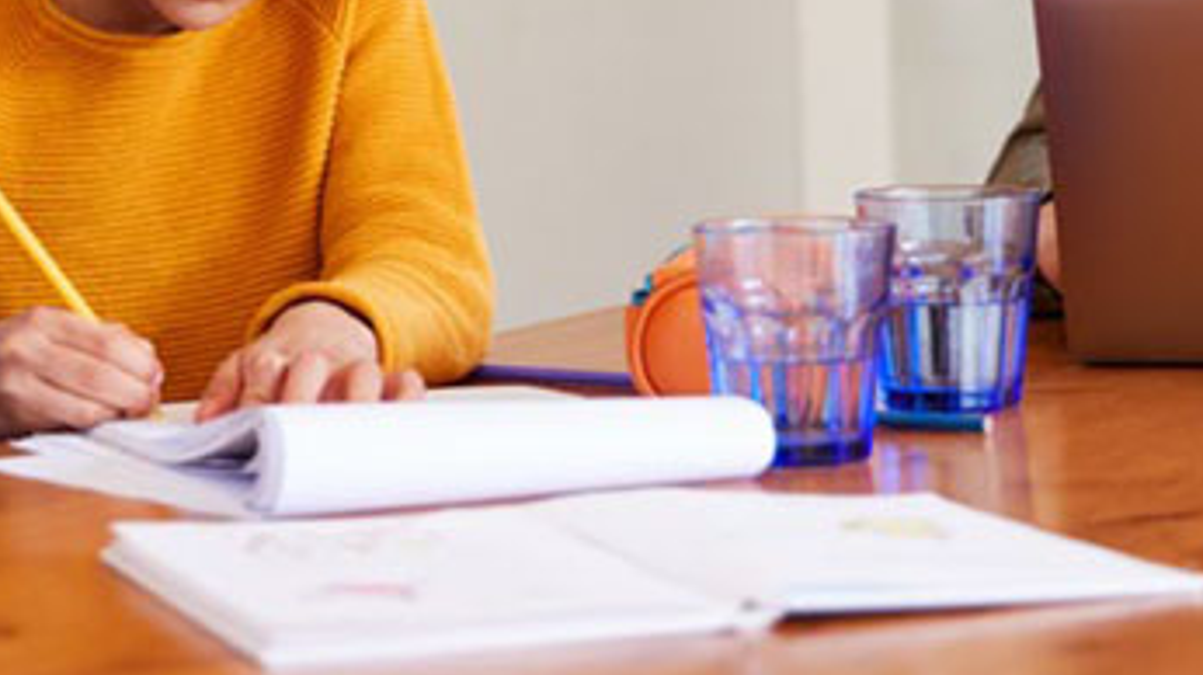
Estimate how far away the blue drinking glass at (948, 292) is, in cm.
128.6
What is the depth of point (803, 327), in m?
1.210
